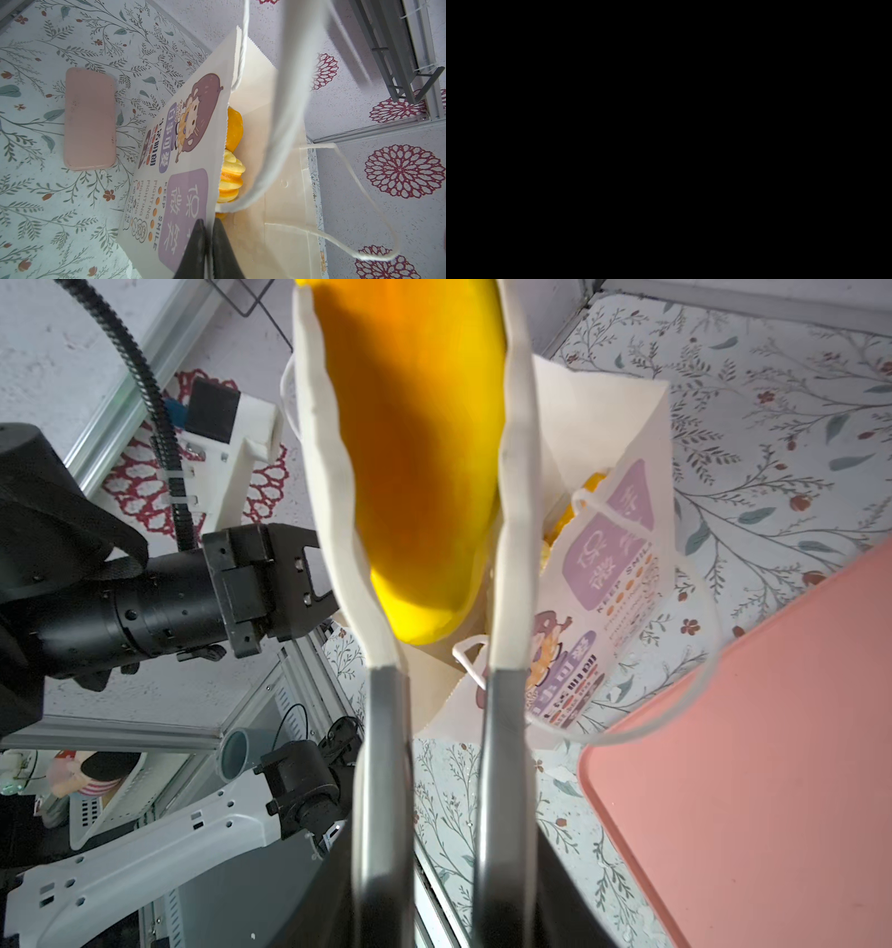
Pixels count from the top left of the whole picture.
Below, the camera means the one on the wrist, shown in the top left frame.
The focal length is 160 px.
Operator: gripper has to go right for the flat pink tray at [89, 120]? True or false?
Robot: False.
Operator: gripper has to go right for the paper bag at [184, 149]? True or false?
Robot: False.
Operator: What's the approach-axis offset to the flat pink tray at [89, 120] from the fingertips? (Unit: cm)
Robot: Close to 18.6 cm.
